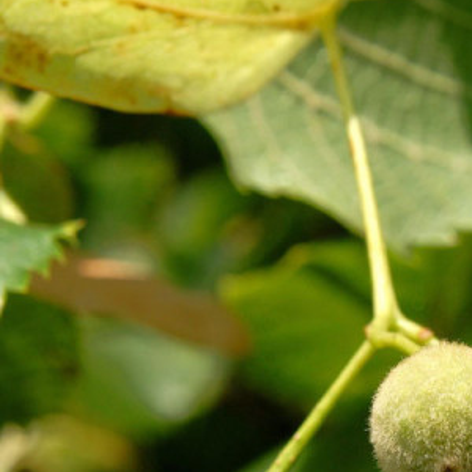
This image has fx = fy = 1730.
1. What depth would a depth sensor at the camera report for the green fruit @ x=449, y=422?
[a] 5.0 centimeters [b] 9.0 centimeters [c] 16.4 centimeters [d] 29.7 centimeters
b
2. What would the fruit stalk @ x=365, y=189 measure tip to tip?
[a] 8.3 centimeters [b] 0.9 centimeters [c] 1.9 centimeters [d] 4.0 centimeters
c
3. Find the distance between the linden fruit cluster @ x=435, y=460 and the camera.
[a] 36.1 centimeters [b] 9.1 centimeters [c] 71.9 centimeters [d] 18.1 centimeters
b
